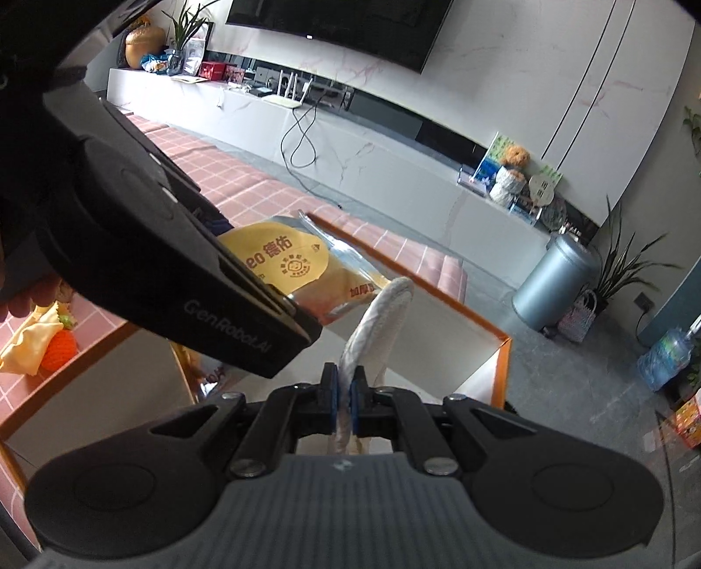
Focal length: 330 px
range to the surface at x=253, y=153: 61.9 inches
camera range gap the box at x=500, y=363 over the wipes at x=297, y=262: 3.2 inches
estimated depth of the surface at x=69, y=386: 4.4 inches
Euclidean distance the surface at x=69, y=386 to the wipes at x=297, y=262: 5.3 inches
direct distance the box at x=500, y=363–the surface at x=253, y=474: 9.0 inches
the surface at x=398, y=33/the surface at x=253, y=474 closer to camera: The surface at x=253, y=474
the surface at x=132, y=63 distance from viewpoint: 61.4 inches
